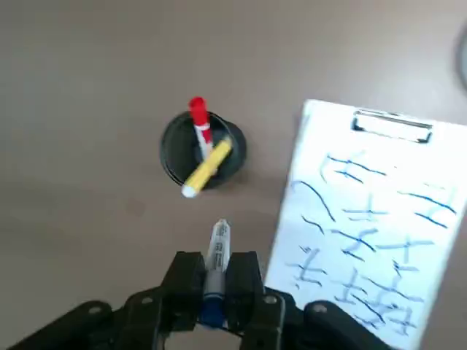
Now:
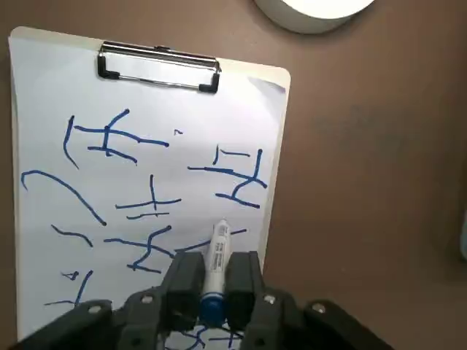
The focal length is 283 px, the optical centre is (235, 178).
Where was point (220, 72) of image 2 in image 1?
[432, 131]
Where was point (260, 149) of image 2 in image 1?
[455, 186]
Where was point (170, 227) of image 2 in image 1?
[377, 230]
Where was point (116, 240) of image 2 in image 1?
[339, 232]
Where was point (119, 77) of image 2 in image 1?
[363, 130]
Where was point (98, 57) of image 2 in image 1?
[354, 118]
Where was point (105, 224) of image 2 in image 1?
[334, 221]
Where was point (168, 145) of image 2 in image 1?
[385, 175]
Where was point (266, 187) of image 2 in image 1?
[456, 214]
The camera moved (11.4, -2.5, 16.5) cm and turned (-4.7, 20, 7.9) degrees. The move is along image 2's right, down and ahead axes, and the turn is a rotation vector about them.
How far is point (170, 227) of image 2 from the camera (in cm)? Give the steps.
Match in image 1: (377, 230)
Lens distortion: small
Without the rotation = (377, 230) rotated by (4.7, -20, -7.9) degrees = (271, 191)
Disparity in x = 271 - 170 = 101 px
Pixels from centre = 271 - 235 = 36 px
Depth = (focal length * move right - pixels from centre * move ahead) / disparity = (283 * 11.4 - 36 * 16.5) / 101 = (3226.2 - 594) / 101 = 2632.2 / 101 = 26.1 cm
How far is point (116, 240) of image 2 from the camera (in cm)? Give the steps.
Match in image 1: (339, 232)
Lens distortion: small
Without the rotation = (339, 232) rotated by (4.7, -20, -7.9) degrees = (240, 198)
Disparity in x = 240 - 116 = 124 px
Pixels from centre = 240 - 235 = 5 px
Depth = (focal length * move right - pixels from centre * move ahead) / disparity = (283 * 11.4 - 5 * 16.5) / 124 = (3226.2 - 82.5) / 124 = 3143.7 / 124 = 25.4 cm
